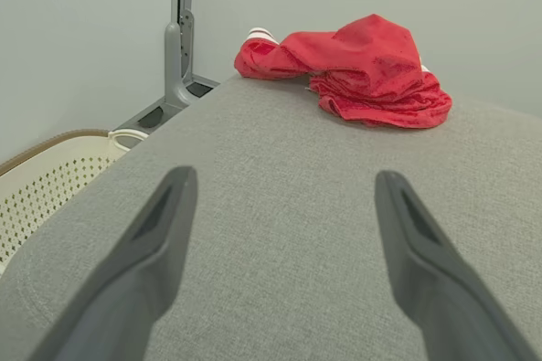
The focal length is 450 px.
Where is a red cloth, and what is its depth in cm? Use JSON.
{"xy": [376, 89], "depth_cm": 43.8}
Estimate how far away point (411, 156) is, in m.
0.415
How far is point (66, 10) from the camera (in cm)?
67.7
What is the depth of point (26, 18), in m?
0.614
